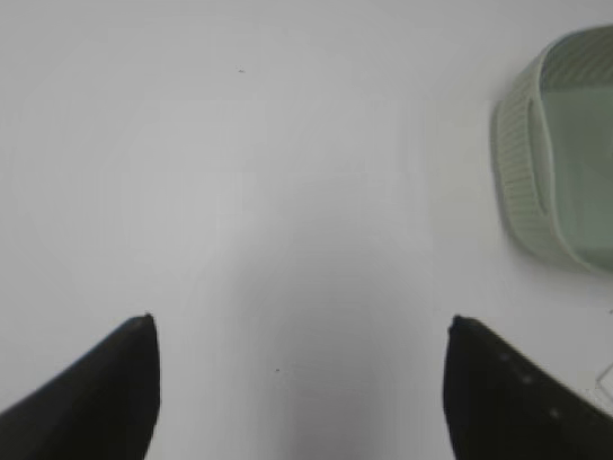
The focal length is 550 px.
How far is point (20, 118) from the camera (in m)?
0.394
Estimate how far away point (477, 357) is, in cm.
10.0
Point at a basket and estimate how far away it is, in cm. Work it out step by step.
Location: (531, 171)
Edge pixels: (569, 35), (569, 268)
Span in the image = 268 − 35 = 233 px
True span ≈ 14.6 cm
Depth = focal length × true span ÷ span in the image = 550 × 14.6 ÷ 233 = 34.5 cm
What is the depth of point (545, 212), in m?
0.328
